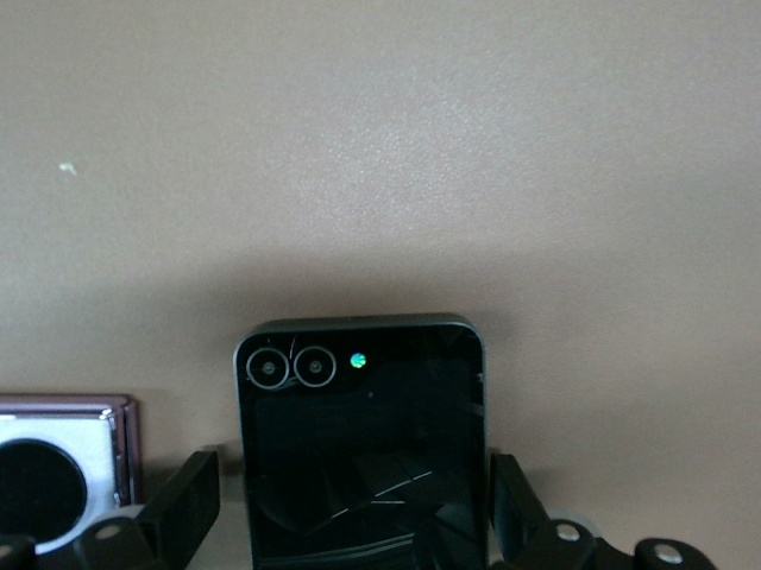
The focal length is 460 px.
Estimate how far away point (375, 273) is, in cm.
13.9
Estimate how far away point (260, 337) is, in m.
0.126
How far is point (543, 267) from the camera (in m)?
0.140
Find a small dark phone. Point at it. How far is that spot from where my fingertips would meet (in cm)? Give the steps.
Where the fingertips would meet: pixel (355, 464), depth ≈ 16.4 cm
Small dark phone: pixel (363, 445), depth ≈ 13.1 cm
Ahead = object depth - fingertip depth = 13.1 - 16.4 = -3.3 cm
Right of the fingertips ≈ 0.4 cm
Down from the fingertips ≈ -1.8 cm
Straight-line distance = √(ahead² + right² + down²) = √((-3.3)² + 0.4² + (-1.8)²) = 3.8 cm
